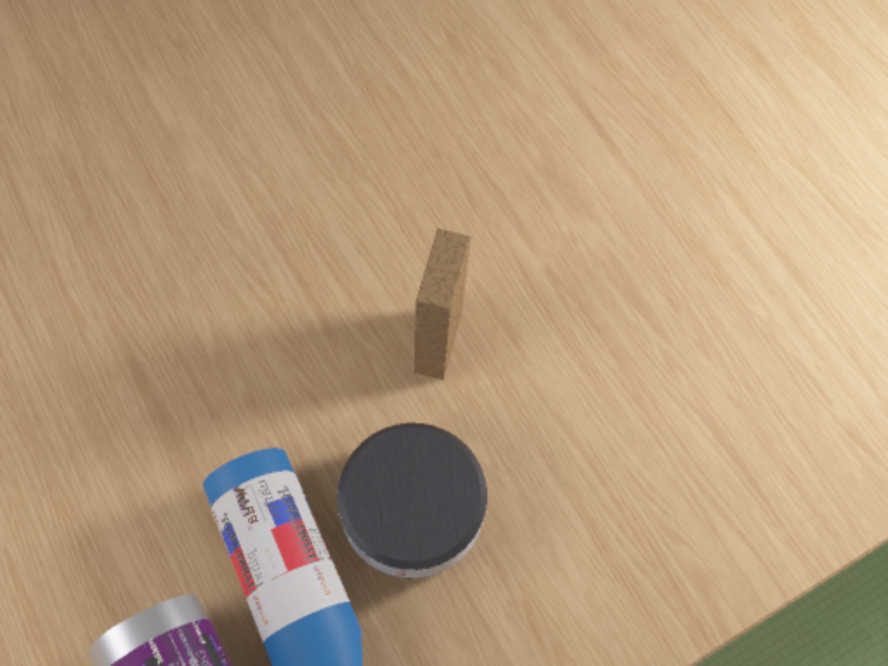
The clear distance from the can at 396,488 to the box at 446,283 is 4.0 cm.
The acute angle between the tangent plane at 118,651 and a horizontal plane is 23 deg.
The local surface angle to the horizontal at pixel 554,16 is 0 deg.
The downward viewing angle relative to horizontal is 67 deg.
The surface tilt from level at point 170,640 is 25 deg.
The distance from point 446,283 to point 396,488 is 12.1 cm.
